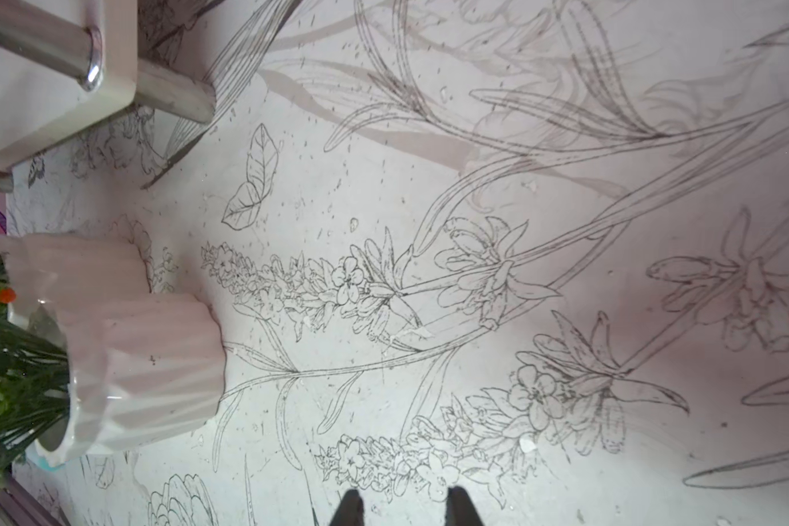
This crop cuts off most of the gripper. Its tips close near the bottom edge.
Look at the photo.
**Is the white pot seen at 146,355 positioned less than 4 inches from the arm's fingertips?**
No

